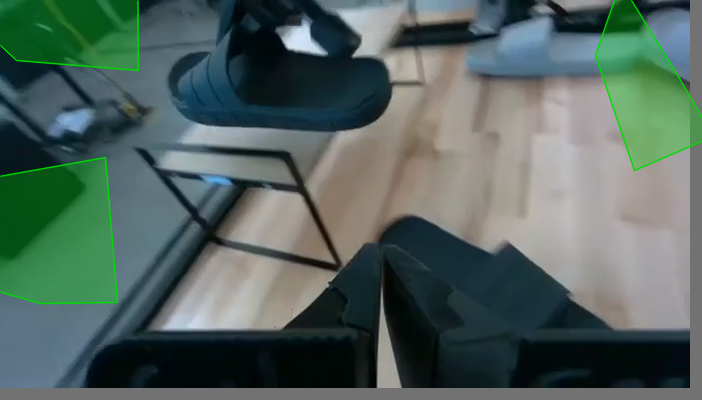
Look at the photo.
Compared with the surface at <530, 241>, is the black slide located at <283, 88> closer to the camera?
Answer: Yes
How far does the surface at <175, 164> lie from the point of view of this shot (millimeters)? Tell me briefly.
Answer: Somewhere near 363 millimetres.
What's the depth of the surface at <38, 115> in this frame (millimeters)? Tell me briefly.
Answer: Approximately 2978 millimetres.
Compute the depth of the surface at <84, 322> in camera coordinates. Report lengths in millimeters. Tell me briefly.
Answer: I'd estimate 1558 millimetres.
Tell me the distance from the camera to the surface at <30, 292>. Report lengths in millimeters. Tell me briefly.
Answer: The surface at <30, 292> sits about 1763 millimetres away.
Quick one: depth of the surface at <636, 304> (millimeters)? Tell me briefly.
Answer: Its depth is about 313 millimetres.
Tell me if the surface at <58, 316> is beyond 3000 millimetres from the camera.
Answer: No
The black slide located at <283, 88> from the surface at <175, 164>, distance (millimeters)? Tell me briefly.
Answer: 152 millimetres or so.
